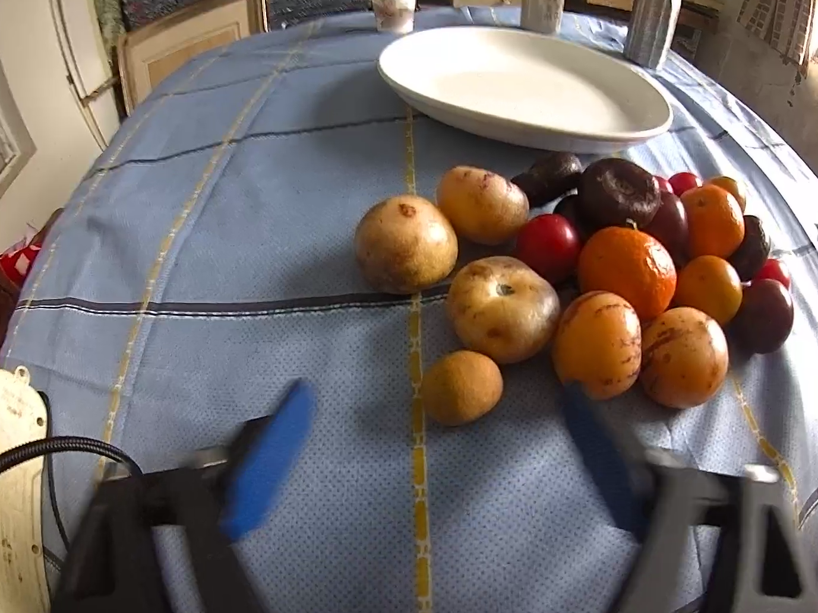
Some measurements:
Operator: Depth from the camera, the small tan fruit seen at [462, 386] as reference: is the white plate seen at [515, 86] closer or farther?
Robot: farther
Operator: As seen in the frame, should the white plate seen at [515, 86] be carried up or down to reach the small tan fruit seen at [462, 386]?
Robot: down
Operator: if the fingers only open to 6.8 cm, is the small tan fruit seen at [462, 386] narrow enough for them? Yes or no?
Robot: yes
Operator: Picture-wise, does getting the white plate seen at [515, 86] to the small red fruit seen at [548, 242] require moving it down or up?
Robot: down
